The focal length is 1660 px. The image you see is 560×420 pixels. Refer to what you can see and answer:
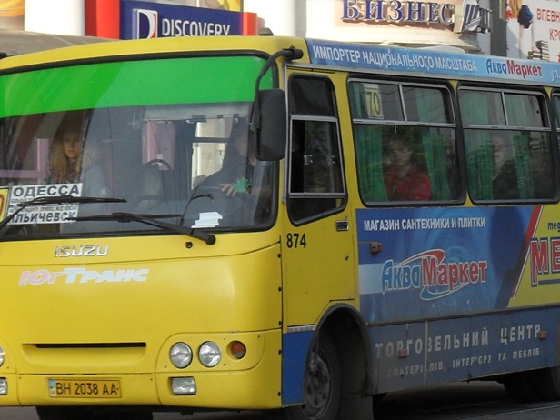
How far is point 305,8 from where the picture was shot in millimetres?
28655

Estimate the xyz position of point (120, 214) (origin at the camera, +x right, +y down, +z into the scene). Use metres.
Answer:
(-1.02, 0.03, 10.64)

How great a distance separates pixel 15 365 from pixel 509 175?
4.70 metres

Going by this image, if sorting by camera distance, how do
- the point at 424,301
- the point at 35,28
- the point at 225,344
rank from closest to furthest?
the point at 225,344
the point at 424,301
the point at 35,28

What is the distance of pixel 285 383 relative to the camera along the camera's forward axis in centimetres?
1062

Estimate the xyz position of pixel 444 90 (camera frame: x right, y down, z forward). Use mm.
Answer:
(1273, -927, 12887)

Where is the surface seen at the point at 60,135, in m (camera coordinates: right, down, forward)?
(-1.45, -0.49, 10.99)

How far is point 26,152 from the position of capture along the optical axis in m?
11.1

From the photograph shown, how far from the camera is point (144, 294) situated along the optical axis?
10.5 m

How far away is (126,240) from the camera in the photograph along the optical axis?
34.8 ft

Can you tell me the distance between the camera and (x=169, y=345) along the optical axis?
10405 mm

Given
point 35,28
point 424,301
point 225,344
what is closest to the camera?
point 225,344

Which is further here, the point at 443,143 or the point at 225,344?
the point at 443,143

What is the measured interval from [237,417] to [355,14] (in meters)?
16.1

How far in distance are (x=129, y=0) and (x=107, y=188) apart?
50.2 feet

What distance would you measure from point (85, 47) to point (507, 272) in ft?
13.4

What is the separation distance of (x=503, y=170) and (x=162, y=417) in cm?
343

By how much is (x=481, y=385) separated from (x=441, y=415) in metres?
3.45

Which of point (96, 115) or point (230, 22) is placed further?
point (230, 22)

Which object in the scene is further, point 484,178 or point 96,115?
point 484,178

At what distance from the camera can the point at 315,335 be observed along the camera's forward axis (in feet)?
36.1

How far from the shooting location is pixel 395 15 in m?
28.6

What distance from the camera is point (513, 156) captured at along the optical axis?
13613mm
